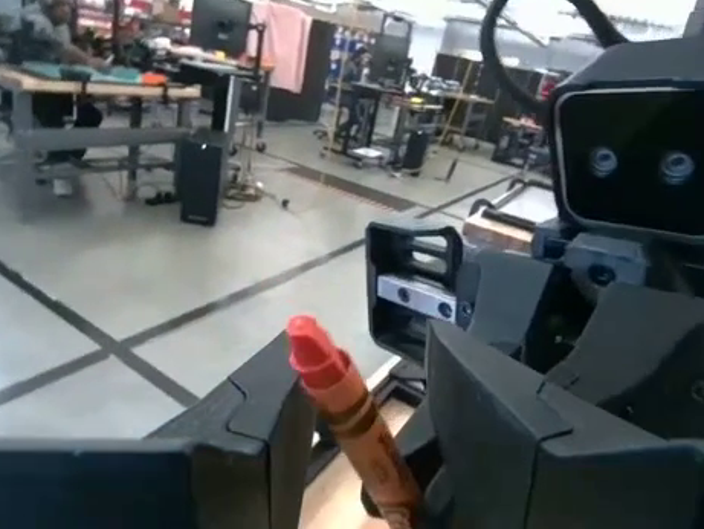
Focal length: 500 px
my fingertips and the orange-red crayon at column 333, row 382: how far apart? 35 millimeters.
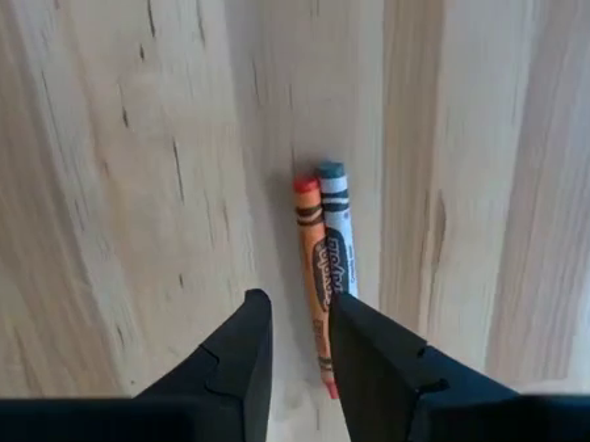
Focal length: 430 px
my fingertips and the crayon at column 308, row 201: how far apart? 39 millimeters.
